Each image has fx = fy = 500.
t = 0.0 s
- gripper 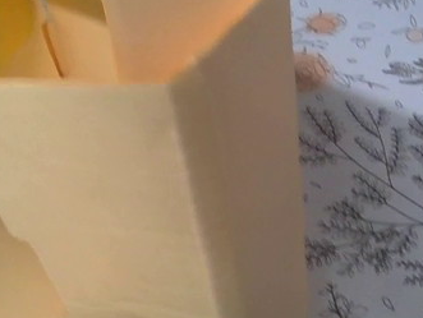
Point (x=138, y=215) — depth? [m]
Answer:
0.085 meters
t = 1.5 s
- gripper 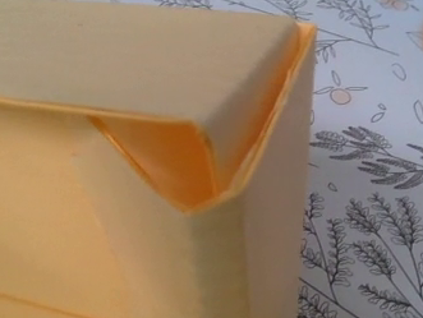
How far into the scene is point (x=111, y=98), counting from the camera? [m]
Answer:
0.070 meters
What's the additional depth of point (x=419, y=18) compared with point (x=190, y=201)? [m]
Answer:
0.184 meters
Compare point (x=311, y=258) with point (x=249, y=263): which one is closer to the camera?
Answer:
point (x=249, y=263)
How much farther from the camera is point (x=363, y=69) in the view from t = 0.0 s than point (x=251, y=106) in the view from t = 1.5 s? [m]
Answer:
0.180 meters
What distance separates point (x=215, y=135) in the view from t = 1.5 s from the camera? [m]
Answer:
0.065 meters
